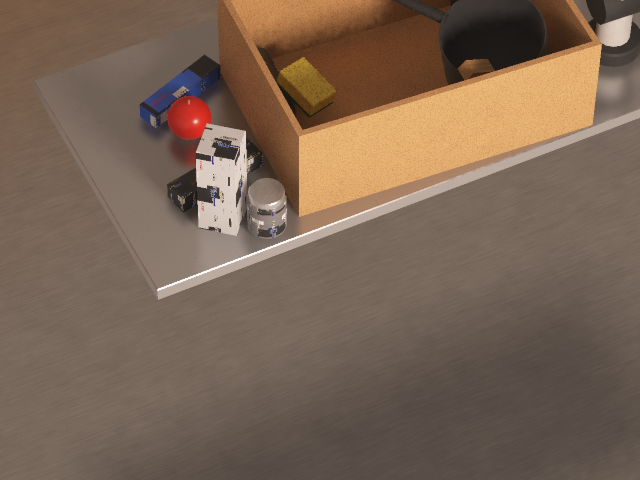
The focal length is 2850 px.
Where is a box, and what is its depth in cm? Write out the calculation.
Position in the image: (180, 88)
Edge pixels: (144, 118), (215, 63)
Apparent size = sqrt((215 - 144)**2 + (118 - 63)**2) = 90 px
Actual size ~ 18.0 cm
Depth = focal length * actual size / apparent size = 2850 * 18.0 / 90 = 570.0 cm
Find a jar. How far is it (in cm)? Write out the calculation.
Position in the image: (266, 208)
Edge pixels: (267, 178), (267, 238)
Apparent size = 238 - 178 = 60 px
Actual size ~ 11.1 cm
Depth = focal length * actual size / apparent size = 2850 * 11.1 / 60 = 527.2 cm
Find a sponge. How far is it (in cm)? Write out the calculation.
Position in the image: (306, 87)
Edge pixels: (286, 67), (325, 106)
Apparent size = sqrt((325 - 286)**2 + (106 - 67)**2) = 55 px
Actual size ~ 10.6 cm
Depth = focal length * actual size / apparent size = 2850 * 10.6 / 55 = 549.3 cm
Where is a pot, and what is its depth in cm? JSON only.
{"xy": [486, 32], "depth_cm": 540.6}
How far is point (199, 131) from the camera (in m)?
5.325
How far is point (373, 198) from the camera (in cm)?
527.3
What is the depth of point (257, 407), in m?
5.800
